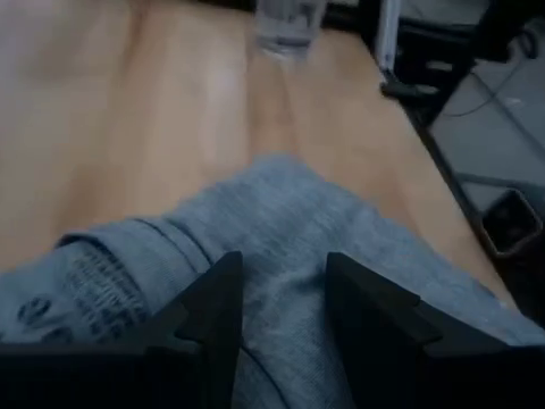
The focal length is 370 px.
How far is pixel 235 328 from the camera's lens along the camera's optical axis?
0.278ft

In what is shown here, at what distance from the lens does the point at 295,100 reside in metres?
0.426

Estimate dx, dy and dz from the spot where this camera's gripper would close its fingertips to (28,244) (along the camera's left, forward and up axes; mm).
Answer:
(159, 115, -5)

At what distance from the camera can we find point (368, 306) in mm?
77

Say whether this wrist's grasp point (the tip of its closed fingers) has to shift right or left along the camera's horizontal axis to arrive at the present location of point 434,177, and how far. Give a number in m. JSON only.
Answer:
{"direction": "right", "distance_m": 0.160}

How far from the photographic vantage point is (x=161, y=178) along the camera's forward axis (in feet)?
0.957

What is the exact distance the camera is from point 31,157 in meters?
0.272

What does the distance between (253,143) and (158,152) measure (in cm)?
9.0

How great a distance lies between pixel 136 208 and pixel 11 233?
8.0 centimetres

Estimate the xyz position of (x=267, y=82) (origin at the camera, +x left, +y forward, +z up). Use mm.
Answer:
(7, 440, 145)

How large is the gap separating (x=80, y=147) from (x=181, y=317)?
0.276 metres

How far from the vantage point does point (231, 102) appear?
15.38 inches

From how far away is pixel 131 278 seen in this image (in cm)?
10.7

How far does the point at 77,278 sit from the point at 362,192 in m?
0.274

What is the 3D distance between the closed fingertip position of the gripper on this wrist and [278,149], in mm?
256

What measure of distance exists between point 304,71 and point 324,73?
2.7 cm

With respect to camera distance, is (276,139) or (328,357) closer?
(328,357)

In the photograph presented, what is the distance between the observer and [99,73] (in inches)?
14.55

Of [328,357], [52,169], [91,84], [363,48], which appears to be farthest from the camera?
[363,48]

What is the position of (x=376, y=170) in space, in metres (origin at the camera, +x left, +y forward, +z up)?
(-0.102, 0.369, 0.033)

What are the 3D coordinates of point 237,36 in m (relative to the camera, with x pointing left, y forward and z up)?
(0.049, 0.509, 0.232)

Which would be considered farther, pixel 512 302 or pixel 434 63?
pixel 434 63

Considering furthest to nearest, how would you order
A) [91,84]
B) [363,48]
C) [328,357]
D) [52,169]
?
1. [363,48]
2. [91,84]
3. [52,169]
4. [328,357]

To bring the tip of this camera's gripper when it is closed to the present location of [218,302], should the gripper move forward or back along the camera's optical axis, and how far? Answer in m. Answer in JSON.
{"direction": "back", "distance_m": 0.038}

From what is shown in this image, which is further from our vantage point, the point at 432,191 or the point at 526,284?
the point at 432,191

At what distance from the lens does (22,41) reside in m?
0.376
